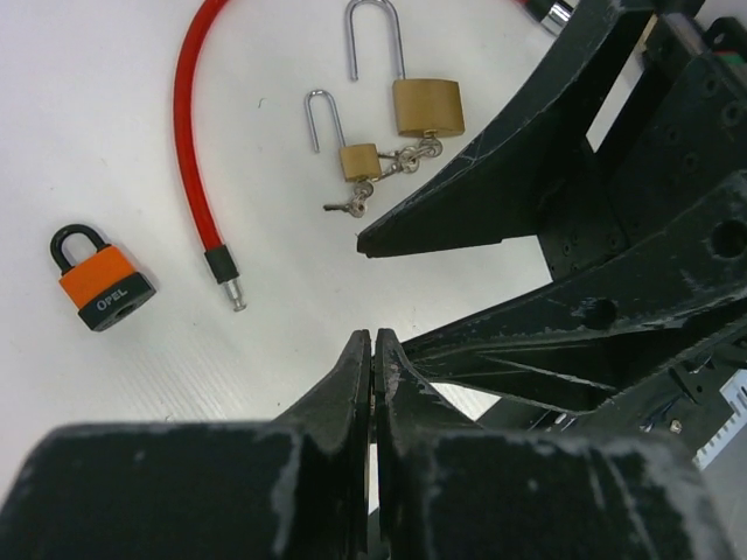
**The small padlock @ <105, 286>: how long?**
approximately 7.4 cm

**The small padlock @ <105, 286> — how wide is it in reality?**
approximately 4.2 cm

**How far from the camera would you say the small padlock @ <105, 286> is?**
approximately 29.7 cm

